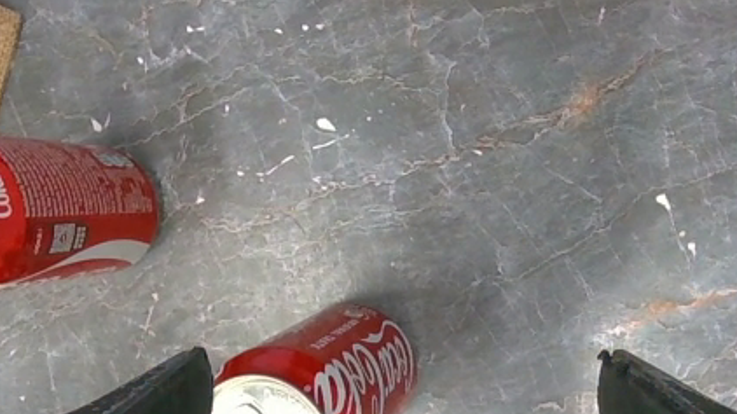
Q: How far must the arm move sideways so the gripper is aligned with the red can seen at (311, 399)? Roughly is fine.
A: About 3 centimetres to the left, I think.
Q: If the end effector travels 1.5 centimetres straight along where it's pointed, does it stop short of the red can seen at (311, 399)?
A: yes
